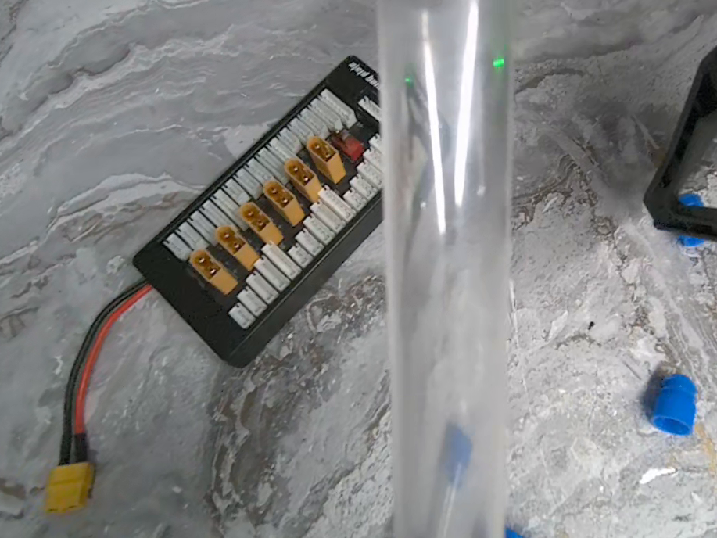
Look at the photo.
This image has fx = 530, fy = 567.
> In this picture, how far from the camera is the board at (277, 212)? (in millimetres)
256
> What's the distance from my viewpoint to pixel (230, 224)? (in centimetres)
25.5
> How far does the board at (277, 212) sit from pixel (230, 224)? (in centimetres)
2.1
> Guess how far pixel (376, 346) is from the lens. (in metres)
0.238
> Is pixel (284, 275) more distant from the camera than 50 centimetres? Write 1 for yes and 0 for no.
0
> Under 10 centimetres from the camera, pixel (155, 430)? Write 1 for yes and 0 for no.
0
